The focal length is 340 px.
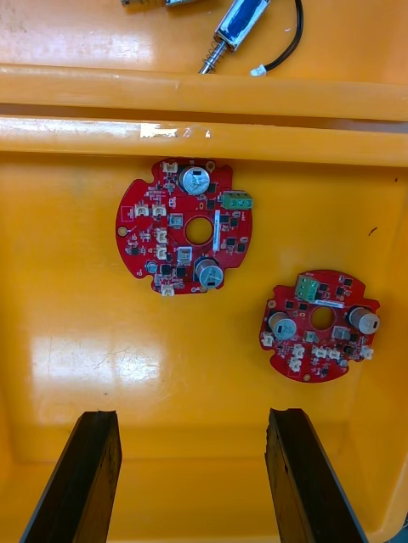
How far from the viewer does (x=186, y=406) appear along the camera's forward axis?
11.21 inches

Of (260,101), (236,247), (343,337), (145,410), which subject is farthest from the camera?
(145,410)

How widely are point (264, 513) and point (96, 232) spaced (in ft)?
0.861

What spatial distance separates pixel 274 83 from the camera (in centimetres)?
14.4

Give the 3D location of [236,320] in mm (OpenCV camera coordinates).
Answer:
(31, 44, 257)

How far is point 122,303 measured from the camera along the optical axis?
247 mm

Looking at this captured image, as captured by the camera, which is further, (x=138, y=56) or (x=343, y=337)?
(x=343, y=337)

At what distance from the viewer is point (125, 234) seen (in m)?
0.214

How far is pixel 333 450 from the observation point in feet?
1.022

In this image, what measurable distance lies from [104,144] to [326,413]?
0.285 m

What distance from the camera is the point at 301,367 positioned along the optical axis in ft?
0.841

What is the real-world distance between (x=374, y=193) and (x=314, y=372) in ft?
0.465

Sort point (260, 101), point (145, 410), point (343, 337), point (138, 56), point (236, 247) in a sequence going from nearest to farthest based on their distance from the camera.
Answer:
point (260, 101)
point (138, 56)
point (236, 247)
point (343, 337)
point (145, 410)

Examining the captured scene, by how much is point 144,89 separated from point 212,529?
0.312m

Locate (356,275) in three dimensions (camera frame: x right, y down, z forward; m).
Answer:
(0.121, 0.009, 0.250)

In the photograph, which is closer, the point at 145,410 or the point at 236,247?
the point at 236,247

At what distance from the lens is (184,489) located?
286mm

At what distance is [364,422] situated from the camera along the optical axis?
0.917 ft

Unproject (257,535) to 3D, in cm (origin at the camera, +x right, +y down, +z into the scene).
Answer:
(4.8, 21.4, 25.8)

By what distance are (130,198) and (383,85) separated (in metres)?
0.143

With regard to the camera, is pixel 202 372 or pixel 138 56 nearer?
pixel 138 56

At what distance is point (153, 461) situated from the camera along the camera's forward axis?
304mm

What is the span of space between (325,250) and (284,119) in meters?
0.120
